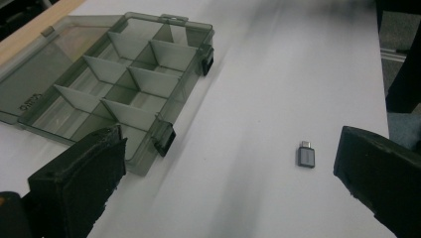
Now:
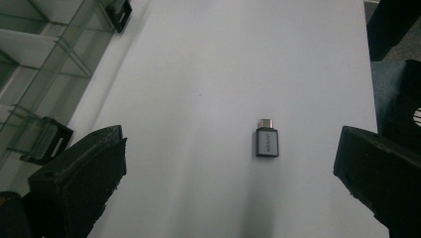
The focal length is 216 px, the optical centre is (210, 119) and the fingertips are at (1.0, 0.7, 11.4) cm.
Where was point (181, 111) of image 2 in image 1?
[245, 131]
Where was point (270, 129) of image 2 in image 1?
[308, 148]
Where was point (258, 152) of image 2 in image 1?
[300, 162]
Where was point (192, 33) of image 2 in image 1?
[253, 79]
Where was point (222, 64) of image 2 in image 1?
[275, 102]
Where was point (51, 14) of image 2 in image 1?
[161, 60]
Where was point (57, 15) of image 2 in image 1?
[165, 62]
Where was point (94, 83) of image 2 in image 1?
[187, 107]
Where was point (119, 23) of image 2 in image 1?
[206, 70]
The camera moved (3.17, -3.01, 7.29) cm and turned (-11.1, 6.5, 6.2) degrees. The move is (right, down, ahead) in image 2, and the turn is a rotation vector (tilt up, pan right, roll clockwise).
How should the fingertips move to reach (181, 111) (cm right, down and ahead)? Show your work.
Match in image 1: (245, 131)
Lens distortion: small
With the camera's turn undone = (245, 131) rotated by (11.1, -6.5, -6.2) degrees = (219, 87)
Parallax in x = 219 - 181 = 38 px
Pixels from centre = 219 - 210 = 9 px
Depth = (focal length · move right - pixels from centre · move ahead) / parallax = (216 · 3.17 - 9 · 7.29) / 38 = (684.72 - 65.61) / 38 = 619.11 / 38 = 16.3 cm
Right of the camera = (x - centre x) · depth / focal length = (181 - 210) · 16.3 / 216 = -2.2 cm
Down from the camera = (y - centre y) · depth / focal length = (111 - 119) · 16.3 / 216 = -0.6 cm
Offset = (right, down, depth) - fingertips = (-2.2, -0.6, 16.3) - (1.0, 0.7, 11.4) = (-3.2, -1.3, 4.9) cm
Between the fingers? no
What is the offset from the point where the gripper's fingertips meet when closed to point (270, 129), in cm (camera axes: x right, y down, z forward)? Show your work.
Match in image 1: (308, 148)
Lens distortion: small
With the camera's turn undone = (308, 148) rotated by (11.1, -6.5, -6.2) degrees = (280, 97)
Parallax in y = 97 - 129 = -32 px
Pixels from centre = 97 - 119 = -22 px
Depth = (focal length · move down - pixels from centre · move ahead) / parallax = (216 · (-3.01) - (-22) · 7.29) / (-32) = (-650.16 - (-160.38)) / (-32) = -489.78 / (-32) = 15.3 cm
Right of the camera = (x - centre x) · depth / focal length = (270 - 210) · 15.3 / 216 = 4.2 cm
Down from the camera = (y - centre y) · depth / focal length = (129 - 119) · 15.3 / 216 = 0.7 cm
Offset = (right, down, depth) - fingertips = (4.2, 0.7, 15.3) - (1.0, 0.7, 11.4) = (3.2, 0.0, 3.9) cm
Between the fingers? no
